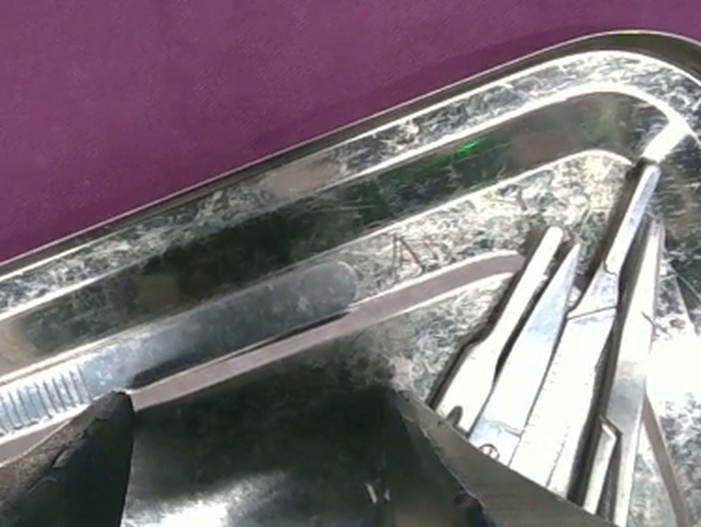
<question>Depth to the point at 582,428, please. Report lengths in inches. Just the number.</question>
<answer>6.2</answer>
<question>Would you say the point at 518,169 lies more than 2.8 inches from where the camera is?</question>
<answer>Yes.</answer>
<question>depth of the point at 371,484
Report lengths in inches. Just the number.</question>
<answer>6.1</answer>
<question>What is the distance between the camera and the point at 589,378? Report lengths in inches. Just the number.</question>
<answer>6.2</answer>
